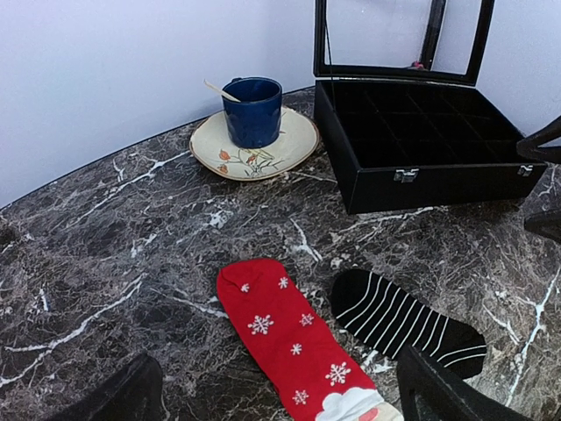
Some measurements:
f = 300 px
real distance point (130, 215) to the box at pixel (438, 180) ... 421 mm
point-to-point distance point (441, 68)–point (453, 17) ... 170 mm
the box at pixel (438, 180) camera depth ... 346 mm
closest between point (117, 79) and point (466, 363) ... point (466, 363)
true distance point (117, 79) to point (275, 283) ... 420 mm
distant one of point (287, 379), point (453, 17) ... point (453, 17)
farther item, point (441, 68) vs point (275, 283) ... point (441, 68)
